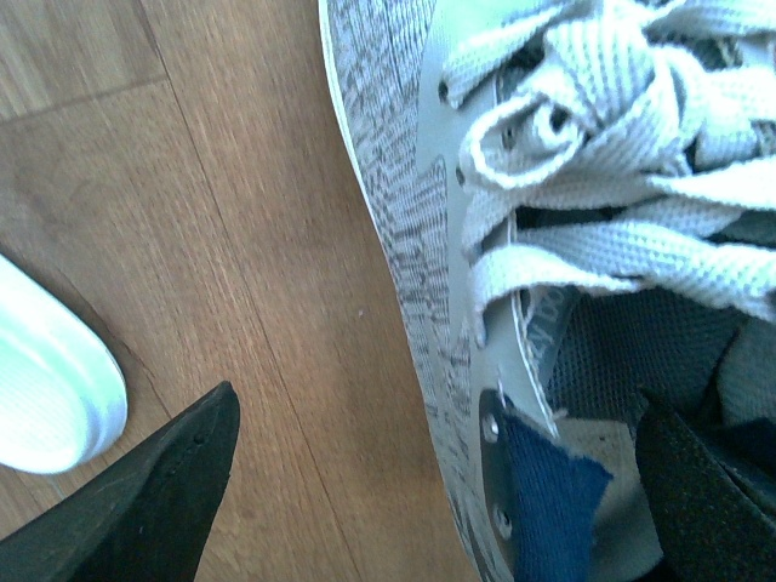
For the jaws to reach the sneaker @ (564, 160), they need to travel 1 cm to the right, 5 cm up and 2 cm back.
